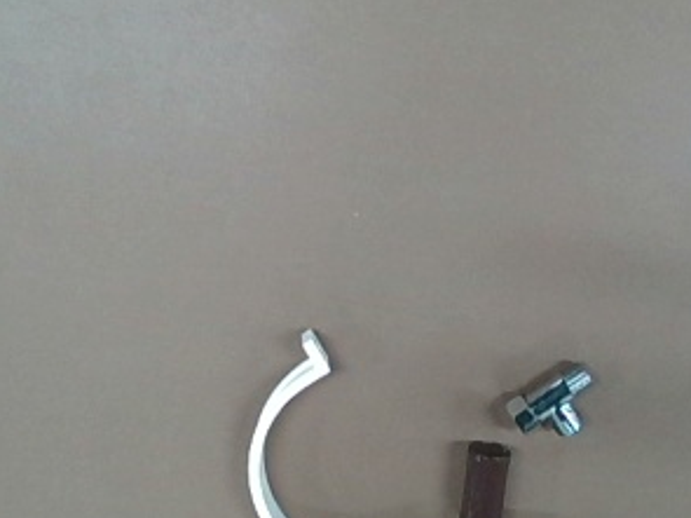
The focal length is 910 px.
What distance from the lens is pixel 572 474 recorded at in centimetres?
62.0

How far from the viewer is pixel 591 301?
1.977ft

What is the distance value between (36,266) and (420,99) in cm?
27.3

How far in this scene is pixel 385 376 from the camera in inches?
24.14

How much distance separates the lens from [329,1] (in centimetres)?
57.8

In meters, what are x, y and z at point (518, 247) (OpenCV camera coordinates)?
(0.116, -0.008, 0.598)

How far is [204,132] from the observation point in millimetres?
592

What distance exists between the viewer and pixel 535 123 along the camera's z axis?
58.6 cm

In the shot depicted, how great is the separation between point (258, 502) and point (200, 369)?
0.318 feet

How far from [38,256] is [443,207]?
0.267 m

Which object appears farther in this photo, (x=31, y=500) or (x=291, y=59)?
(x=31, y=500)

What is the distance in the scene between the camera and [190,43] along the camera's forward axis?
58.4 centimetres

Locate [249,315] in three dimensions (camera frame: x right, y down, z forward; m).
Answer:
(-0.063, 0.037, 0.609)

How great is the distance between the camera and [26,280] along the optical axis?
60.9 cm

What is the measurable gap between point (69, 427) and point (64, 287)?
0.096m

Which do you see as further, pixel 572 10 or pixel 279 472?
pixel 279 472

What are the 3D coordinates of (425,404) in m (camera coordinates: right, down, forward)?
(0.055, 0.098, 0.615)

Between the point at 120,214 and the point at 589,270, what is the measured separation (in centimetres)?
31.1

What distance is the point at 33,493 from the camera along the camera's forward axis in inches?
24.80

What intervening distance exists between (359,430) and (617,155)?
0.827ft

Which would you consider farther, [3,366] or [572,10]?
[3,366]
